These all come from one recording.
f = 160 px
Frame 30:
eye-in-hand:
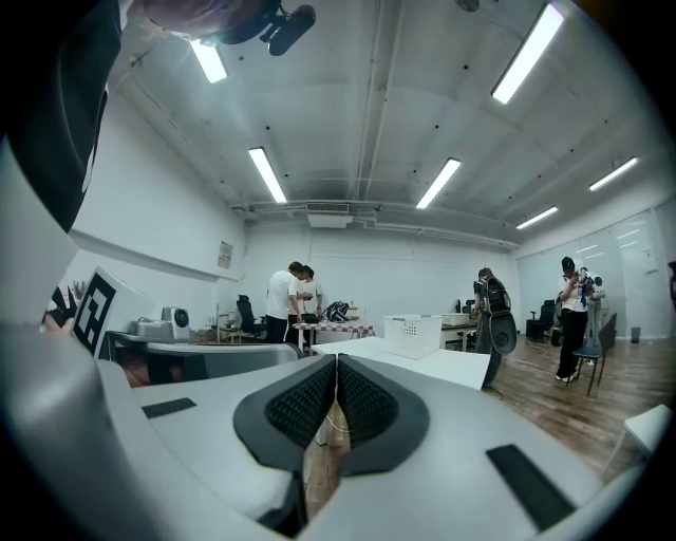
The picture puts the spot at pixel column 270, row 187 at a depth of 2.2 m.
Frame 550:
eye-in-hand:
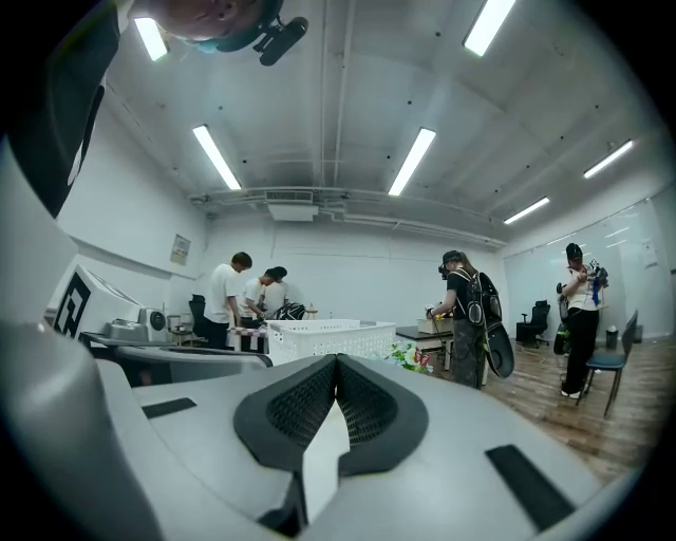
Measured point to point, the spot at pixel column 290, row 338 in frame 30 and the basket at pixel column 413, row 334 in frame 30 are 2.1 m apart.
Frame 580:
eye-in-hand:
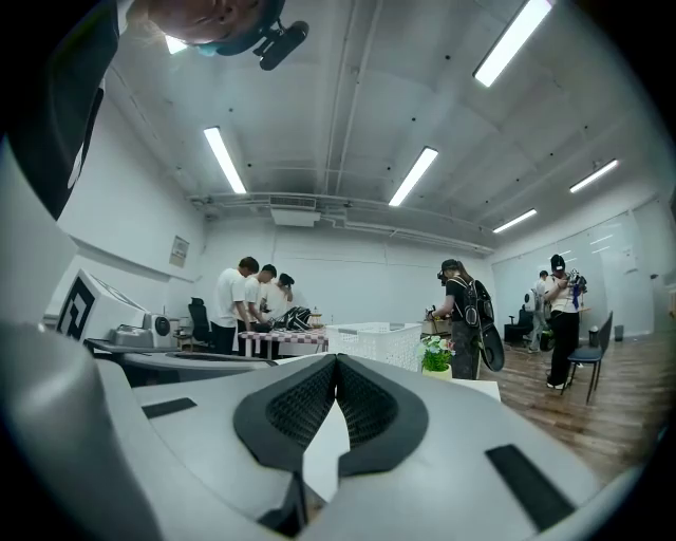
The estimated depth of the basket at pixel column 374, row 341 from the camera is 0.4 m.
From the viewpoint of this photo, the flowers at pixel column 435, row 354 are 0.4 m away.
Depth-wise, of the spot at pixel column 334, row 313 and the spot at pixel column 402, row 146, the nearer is the spot at pixel column 402, row 146.
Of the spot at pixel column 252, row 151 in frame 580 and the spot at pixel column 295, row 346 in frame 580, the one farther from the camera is the spot at pixel column 295, row 346 in frame 580.
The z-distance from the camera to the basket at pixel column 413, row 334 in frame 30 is 0.7 m.
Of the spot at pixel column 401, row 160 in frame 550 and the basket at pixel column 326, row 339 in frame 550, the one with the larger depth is the spot at pixel column 401, row 160 in frame 550.
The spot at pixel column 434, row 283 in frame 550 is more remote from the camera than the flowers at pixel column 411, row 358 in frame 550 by 3.1 m.
